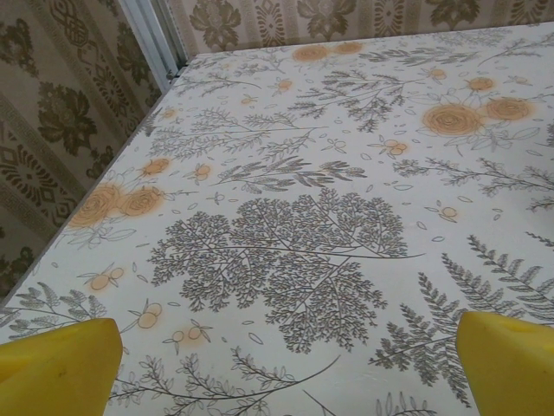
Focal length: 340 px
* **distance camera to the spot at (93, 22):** 36 centimetres
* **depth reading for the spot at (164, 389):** 16 centimetres
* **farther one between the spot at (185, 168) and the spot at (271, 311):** the spot at (185, 168)
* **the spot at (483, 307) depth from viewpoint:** 16 centimetres
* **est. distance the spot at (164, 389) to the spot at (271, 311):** 6 centimetres
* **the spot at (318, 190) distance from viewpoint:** 23 centimetres
